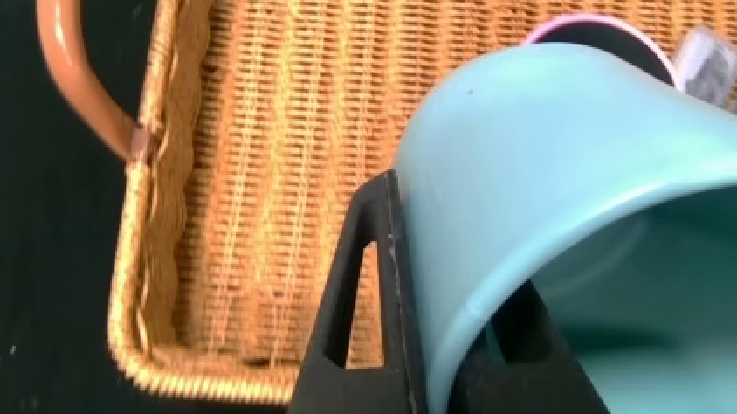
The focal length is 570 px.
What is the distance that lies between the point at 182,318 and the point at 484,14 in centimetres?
23.6

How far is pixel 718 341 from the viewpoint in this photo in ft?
0.43

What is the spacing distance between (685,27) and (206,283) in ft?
1.05

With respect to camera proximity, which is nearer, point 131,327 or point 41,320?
point 131,327

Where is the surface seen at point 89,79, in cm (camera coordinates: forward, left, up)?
(19.2, 9.5, 4.4)

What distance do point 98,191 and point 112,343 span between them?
10.7 centimetres

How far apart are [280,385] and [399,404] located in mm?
147

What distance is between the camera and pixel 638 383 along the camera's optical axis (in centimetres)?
14.0

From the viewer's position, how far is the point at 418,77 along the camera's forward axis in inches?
12.43

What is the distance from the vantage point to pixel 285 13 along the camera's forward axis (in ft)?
1.03

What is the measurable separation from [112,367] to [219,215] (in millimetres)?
88

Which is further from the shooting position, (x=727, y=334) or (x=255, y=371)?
(x=255, y=371)

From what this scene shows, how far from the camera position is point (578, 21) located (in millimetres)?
273

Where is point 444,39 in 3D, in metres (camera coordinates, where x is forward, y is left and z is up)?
(0.323, -0.043, 0.096)

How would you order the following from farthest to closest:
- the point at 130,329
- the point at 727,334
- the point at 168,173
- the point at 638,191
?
the point at 168,173 → the point at 130,329 → the point at 727,334 → the point at 638,191

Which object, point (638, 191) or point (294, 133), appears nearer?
point (638, 191)

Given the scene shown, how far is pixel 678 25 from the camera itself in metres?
0.34

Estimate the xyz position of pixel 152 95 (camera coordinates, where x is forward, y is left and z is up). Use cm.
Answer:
(22.8, 8.8, 4.5)

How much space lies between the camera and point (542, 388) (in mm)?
76

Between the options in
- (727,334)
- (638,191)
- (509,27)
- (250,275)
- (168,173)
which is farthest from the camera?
(509,27)

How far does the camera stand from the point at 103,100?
0.656 ft

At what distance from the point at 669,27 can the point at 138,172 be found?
31.6 cm

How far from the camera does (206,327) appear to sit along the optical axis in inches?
10.73
